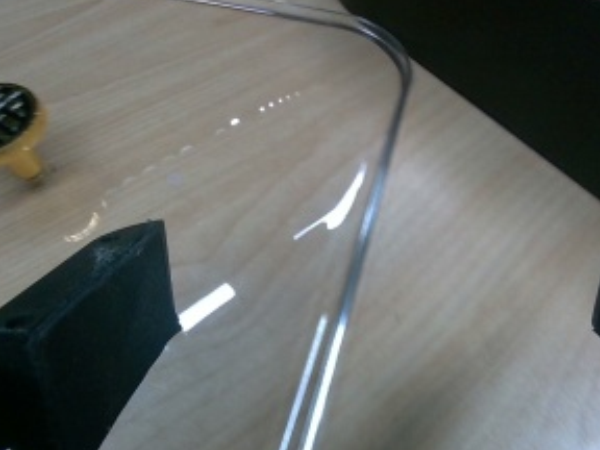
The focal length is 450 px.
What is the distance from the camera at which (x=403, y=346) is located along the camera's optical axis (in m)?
0.138

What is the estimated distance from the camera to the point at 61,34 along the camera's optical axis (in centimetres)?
22.6

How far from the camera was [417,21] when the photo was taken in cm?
18.9

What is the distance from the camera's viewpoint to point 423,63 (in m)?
0.200

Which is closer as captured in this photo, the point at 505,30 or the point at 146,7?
the point at 505,30

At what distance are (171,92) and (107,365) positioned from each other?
0.503ft

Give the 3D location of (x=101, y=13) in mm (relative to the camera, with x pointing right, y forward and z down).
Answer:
(-98, 233, -105)

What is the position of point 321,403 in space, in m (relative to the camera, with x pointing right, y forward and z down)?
(0.007, 0.131, 0.052)

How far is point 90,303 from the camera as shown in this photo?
0.068 m

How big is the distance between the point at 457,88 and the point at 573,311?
0.104 metres

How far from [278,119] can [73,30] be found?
11.8 centimetres

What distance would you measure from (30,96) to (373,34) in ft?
0.476

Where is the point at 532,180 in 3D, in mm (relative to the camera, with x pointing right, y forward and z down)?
(89, 166, -17)

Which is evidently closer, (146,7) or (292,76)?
(292,76)

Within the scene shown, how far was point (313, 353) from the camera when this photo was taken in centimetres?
13.9

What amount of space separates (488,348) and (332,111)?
0.366 feet

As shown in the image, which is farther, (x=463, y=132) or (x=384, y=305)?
(x=463, y=132)

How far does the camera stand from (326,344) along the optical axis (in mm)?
140

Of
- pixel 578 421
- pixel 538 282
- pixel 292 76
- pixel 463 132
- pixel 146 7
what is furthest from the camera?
pixel 146 7

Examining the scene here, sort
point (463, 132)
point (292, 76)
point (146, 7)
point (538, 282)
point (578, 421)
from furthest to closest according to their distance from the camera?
point (146, 7) → point (292, 76) → point (463, 132) → point (538, 282) → point (578, 421)

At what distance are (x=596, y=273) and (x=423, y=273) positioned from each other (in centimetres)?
6.0

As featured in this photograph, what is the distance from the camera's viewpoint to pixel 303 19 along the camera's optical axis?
22.4 centimetres

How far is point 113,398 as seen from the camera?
0.073 metres
